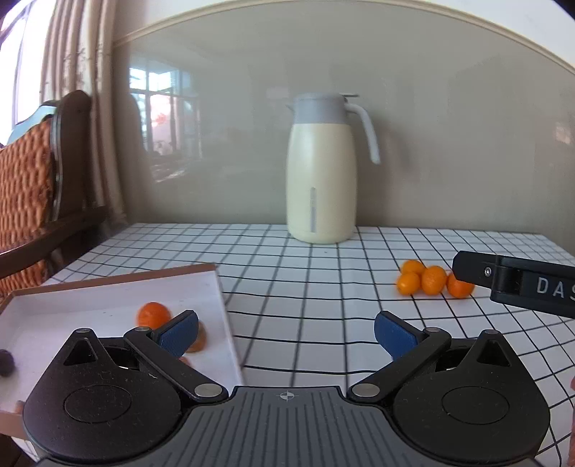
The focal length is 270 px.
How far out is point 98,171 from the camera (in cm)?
57.8

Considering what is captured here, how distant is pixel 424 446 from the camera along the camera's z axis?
0.125ft

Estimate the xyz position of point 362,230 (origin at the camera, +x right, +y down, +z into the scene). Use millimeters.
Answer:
(158, -35, 548)

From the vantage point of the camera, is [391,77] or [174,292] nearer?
[174,292]

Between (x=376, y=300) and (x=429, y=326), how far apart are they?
7.7 centimetres

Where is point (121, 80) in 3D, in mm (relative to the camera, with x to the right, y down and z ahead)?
(-460, -463, 532)

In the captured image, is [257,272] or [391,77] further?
[391,77]

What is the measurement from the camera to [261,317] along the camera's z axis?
29.6 centimetres

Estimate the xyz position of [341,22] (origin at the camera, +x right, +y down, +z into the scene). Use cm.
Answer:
(12.0, -50.1, 43.0)

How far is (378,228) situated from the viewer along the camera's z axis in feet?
1.826

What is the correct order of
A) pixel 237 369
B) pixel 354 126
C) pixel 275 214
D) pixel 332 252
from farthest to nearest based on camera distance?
1. pixel 275 214
2. pixel 354 126
3. pixel 332 252
4. pixel 237 369

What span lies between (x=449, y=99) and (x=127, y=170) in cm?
83.8

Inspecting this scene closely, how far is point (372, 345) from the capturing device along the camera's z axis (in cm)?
24.7

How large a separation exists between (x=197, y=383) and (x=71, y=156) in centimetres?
72.2

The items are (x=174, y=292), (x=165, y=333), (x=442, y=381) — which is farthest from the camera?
(x=174, y=292)

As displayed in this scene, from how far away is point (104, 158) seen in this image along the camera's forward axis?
57.1cm

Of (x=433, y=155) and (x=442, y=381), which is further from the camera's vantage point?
(x=433, y=155)

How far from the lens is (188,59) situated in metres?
0.502

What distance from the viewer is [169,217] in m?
0.662

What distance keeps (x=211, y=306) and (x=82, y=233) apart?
1.614ft

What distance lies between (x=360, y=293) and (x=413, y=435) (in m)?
0.303

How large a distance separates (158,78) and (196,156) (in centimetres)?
24.9

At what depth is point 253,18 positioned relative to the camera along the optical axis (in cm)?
44.9
